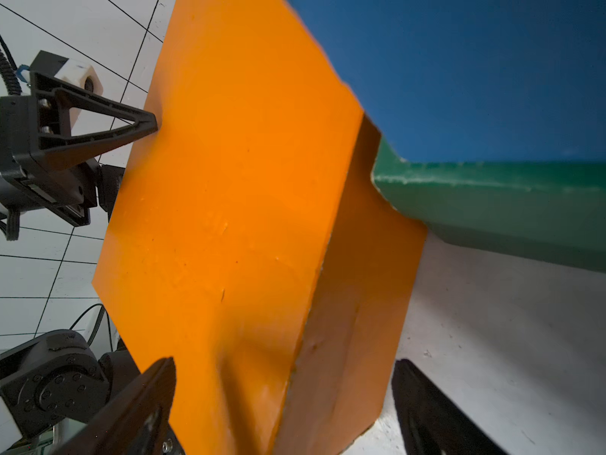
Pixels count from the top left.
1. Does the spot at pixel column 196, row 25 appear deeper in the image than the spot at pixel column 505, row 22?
Yes.
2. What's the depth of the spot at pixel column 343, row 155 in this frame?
9 cm.
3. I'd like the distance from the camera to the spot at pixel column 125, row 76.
About 41 cm from the camera.
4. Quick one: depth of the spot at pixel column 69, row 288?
Roughly 48 cm.
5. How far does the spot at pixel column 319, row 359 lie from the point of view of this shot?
Looks like 10 cm.
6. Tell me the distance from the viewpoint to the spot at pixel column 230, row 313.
I'd estimate 11 cm.
